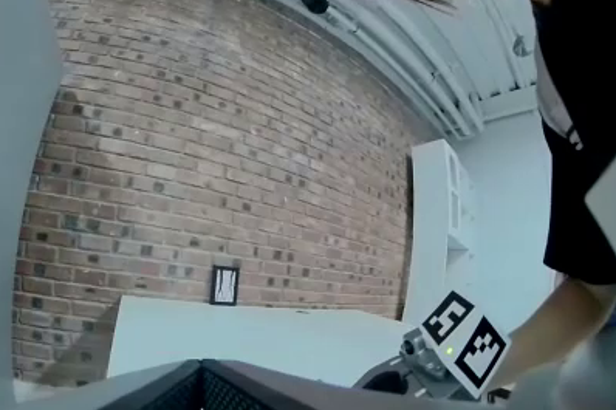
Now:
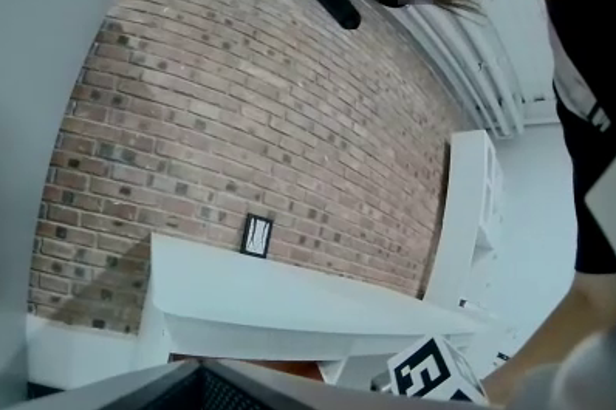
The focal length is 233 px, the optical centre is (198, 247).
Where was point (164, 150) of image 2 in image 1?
[126, 216]
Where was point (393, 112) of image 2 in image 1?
[350, 139]
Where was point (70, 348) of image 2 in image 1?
hidden
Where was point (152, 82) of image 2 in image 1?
[109, 150]
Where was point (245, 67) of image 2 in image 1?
[197, 123]
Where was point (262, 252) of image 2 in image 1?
[231, 300]
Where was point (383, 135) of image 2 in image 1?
[341, 164]
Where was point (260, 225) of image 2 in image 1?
[227, 274]
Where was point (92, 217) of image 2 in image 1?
[64, 286]
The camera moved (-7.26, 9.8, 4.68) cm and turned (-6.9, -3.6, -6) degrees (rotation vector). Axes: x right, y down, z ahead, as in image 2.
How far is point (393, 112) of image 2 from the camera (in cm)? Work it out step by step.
Same point in image 1: (350, 139)
Lens distortion: too large to triangulate
Estimated depth: about 97.1 cm
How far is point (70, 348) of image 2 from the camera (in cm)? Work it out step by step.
Same point in image 1: hidden, so can't triangulate
Estimated depth: about 77.8 cm
